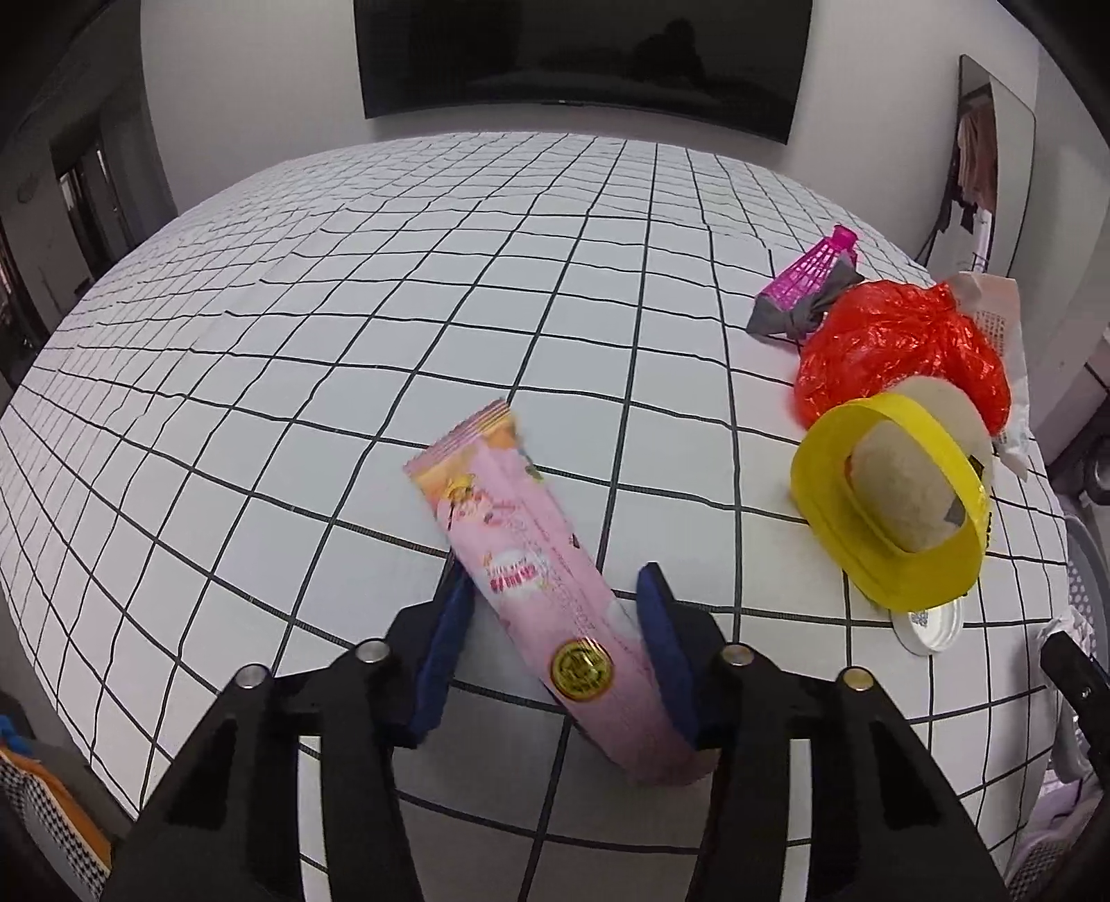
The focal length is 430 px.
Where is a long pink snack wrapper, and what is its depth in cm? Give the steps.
Pixel: (506, 527)
Edges: (512, 640), (606, 584)
Apparent size = √((606 - 512)² + (640 - 584)²) = 109 px
True size ≈ 3.0 cm
Distance = focal length × true size / apparent size = 430 × 3.0 / 109 = 11.8 cm
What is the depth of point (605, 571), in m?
0.130
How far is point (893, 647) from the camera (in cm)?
10.9
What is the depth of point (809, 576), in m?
0.128
